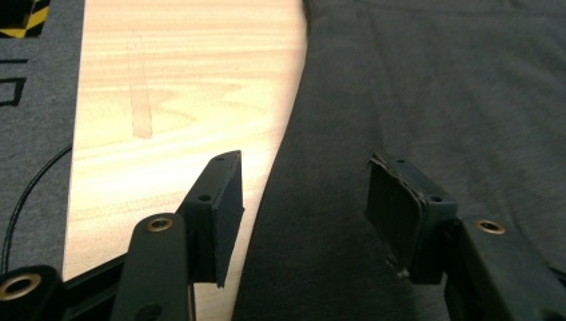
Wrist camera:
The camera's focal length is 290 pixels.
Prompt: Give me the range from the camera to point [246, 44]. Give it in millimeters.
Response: About 203 millimeters

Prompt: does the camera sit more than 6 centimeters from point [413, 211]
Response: Yep

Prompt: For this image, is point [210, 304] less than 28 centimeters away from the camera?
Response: Yep

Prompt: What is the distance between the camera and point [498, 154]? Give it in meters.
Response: About 0.182 meters

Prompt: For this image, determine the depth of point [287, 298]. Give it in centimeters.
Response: About 11.9 centimeters

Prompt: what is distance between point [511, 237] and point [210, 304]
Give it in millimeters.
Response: About 104 millimeters

